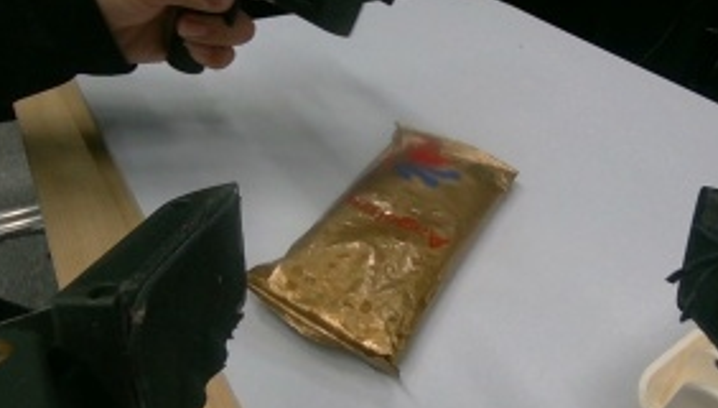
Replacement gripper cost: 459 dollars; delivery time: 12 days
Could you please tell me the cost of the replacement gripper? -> The replacement gripper costs 459 dollars.
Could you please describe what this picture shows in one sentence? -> A shiny gold packet with red and blue markings lies on a pale tabletop between dark gripper jaws, with a hand holding a dark object at the upper left.
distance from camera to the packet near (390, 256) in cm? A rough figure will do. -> The depth is 30 cm.
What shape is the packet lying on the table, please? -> Roughly rectangular
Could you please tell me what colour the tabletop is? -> Pale greyish white
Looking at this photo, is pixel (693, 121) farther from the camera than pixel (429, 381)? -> yes
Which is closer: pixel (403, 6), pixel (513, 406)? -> I'd say pixel (513, 406).
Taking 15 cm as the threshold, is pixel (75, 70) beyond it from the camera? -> yes
